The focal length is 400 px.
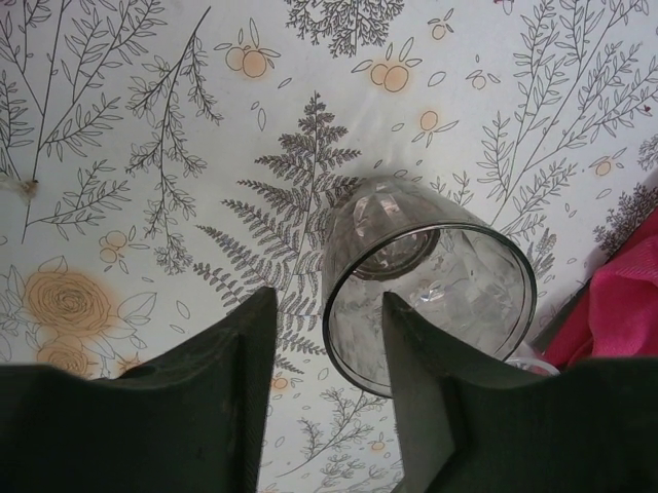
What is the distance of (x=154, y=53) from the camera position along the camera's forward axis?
0.159m

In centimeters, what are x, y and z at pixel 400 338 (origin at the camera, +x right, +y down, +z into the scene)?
(2.1, 2.5, 11.2)

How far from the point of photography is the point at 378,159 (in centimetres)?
18.8

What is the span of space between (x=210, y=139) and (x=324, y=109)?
0.169 feet

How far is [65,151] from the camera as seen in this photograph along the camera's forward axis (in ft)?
0.565

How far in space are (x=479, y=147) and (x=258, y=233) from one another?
0.114 m

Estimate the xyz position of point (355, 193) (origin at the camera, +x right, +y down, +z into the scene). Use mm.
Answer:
(14, -25, 189)

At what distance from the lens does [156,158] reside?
0.177 meters

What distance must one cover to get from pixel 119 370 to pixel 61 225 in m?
0.092

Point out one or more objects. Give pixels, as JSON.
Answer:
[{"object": "smoky grey glass", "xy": [443, 267]}]

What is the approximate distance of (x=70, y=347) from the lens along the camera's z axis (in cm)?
22.0

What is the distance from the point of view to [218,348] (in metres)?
0.087

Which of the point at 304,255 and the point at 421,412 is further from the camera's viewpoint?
the point at 304,255

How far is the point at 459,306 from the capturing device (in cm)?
17.5

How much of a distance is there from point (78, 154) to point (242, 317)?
121 millimetres

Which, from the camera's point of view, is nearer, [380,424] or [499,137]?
[499,137]

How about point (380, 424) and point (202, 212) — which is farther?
point (380, 424)

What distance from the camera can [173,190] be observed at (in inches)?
7.28
